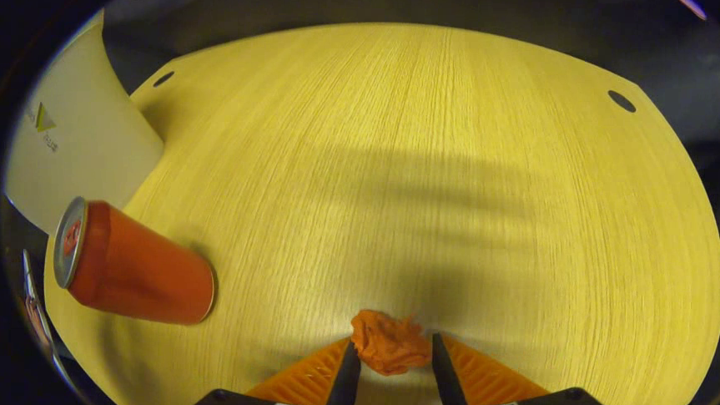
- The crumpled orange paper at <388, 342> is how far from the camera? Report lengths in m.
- ~0.124 metres
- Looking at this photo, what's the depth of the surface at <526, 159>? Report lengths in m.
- ~0.190 metres
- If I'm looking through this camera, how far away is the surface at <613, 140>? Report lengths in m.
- ~0.195 metres
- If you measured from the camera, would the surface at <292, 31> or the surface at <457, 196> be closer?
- the surface at <457, 196>
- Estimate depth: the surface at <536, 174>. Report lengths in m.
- ~0.182 metres
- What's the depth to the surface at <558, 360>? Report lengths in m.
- ~0.109 metres
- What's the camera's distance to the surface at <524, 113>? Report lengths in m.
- ~0.219 metres
